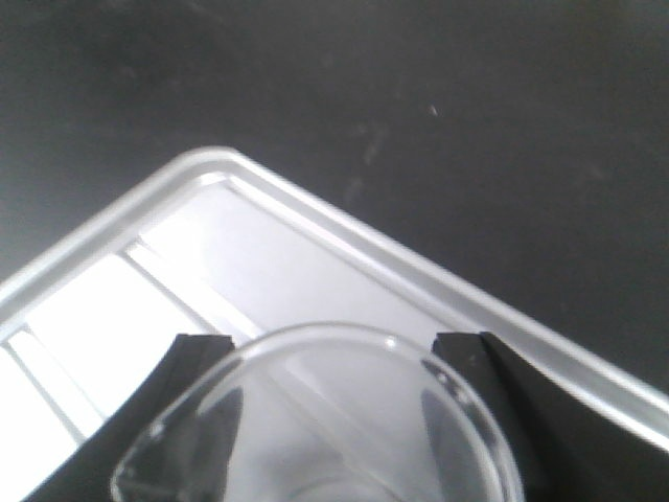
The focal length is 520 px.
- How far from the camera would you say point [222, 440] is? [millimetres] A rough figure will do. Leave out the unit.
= 100
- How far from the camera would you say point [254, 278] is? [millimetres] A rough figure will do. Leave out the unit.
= 174
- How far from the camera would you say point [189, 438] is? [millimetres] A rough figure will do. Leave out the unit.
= 87
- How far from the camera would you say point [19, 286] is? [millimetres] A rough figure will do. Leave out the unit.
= 174
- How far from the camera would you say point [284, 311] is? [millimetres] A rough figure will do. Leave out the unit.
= 165
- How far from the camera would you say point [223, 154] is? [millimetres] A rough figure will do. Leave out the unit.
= 220
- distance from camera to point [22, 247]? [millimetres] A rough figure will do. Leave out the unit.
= 197
